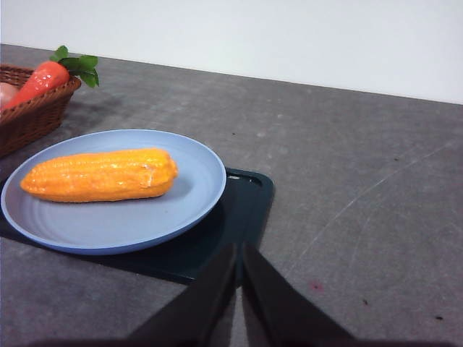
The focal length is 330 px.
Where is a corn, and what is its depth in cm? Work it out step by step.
Position in the image: (143, 173)
Opposite edges: (20, 183), (176, 170)
Apparent span = sqrt((176 - 20)^2 + (183 - 170)^2) = 157 px
Actual span: about 13.9 cm
Distance = focal length * actual span / apparent span = 330 * 13.9 / 157 = 29.2 cm
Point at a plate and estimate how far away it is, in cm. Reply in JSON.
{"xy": [126, 225], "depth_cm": 29.0}
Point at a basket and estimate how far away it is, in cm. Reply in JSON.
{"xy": [26, 122], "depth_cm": 38.1}
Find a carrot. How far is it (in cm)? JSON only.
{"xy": [52, 74], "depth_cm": 41.7}
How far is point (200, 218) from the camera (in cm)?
26.9
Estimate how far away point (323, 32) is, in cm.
64.2
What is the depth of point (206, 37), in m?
0.702
